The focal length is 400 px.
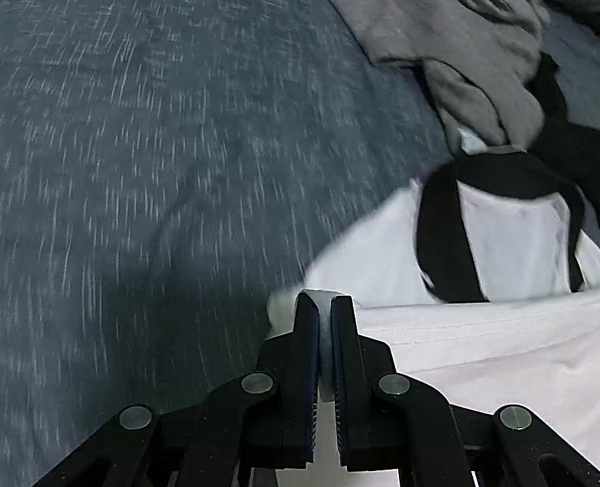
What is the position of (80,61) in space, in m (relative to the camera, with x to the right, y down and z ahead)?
(-0.132, -0.103, 0.189)

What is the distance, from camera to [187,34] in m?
0.23

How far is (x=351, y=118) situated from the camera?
26.6 centimetres

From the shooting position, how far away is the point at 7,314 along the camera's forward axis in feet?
0.47

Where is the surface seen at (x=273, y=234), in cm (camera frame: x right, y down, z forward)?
(-1.4, -0.5, 21.5)

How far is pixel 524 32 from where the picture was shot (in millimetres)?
335

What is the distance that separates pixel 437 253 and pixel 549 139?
205 mm

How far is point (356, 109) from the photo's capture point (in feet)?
0.89

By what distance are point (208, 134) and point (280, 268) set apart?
0.280 ft

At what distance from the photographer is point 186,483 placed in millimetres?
53

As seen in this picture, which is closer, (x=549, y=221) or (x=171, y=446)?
(x=171, y=446)

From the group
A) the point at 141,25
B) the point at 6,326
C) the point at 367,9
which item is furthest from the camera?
the point at 367,9

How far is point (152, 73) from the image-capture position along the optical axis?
0.21 meters

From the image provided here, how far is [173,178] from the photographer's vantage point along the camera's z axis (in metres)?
0.20

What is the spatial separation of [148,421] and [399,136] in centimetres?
26.9

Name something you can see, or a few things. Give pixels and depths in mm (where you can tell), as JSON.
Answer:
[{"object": "bed", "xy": [64, 83], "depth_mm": 182}, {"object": "shirt", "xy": [532, 366]}]

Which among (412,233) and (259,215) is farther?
(412,233)

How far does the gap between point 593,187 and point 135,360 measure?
510mm
